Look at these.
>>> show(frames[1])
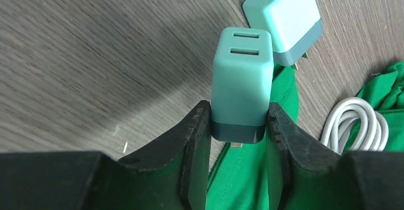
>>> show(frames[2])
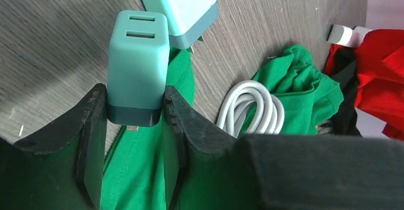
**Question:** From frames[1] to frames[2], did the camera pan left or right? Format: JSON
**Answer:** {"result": "right"}

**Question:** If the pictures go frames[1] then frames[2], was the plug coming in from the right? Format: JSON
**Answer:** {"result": "yes"}

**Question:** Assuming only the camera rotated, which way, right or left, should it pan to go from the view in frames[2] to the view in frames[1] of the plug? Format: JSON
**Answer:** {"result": "left"}

